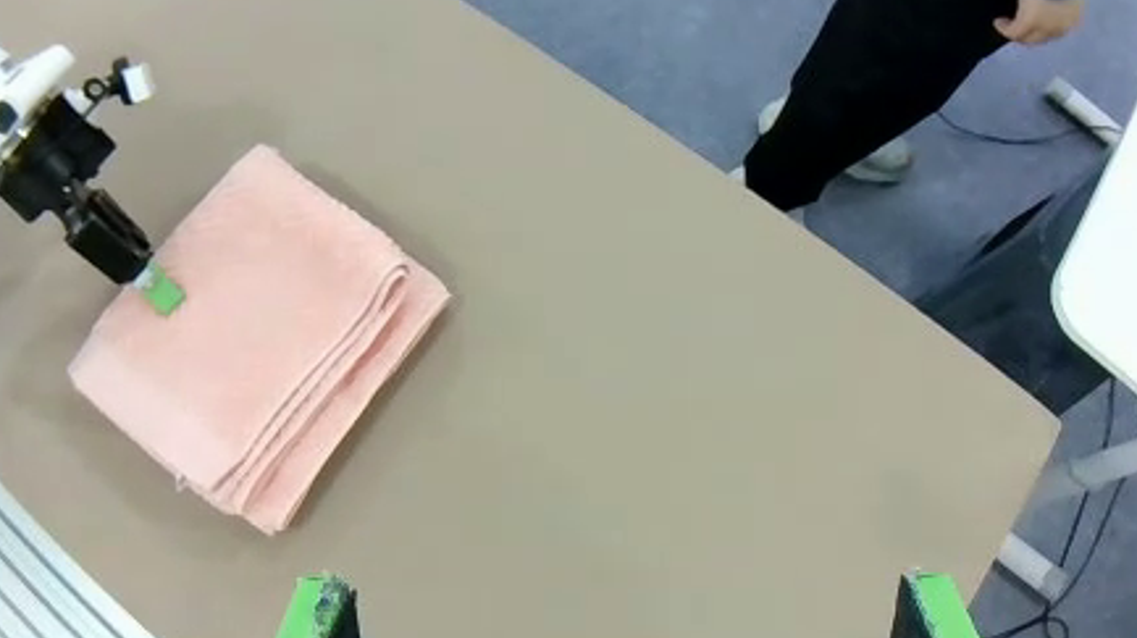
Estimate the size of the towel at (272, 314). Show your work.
True span ~ 24.0 cm
Edges: (161, 464), (351, 209)
Span in pixels = sqrt((351 - 161)**2 + (464 - 209)**2) = 318 px
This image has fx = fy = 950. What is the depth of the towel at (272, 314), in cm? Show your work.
Distance = focal length * true span / span in pixels = 950 * 24.0 / 318 = 71.7 cm
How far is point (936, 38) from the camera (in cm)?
103.9
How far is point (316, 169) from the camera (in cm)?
79.1
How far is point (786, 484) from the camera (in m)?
0.746
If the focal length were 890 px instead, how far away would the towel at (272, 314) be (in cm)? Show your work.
Distance = focal length * true span / span in pixels = 890 * 24.0 / 318 = 67.2 cm
